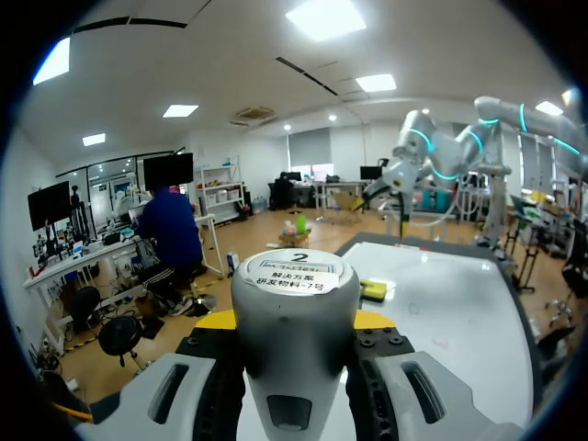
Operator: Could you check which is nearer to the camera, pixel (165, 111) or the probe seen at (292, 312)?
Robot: probe seen at (292, 312)
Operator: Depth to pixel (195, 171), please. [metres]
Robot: 4.11
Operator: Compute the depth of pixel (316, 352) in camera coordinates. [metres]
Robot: 0.06
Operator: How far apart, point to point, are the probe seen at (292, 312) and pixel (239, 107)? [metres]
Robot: 4.25
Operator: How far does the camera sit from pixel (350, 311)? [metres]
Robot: 0.07
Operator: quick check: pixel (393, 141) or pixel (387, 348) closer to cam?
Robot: pixel (387, 348)
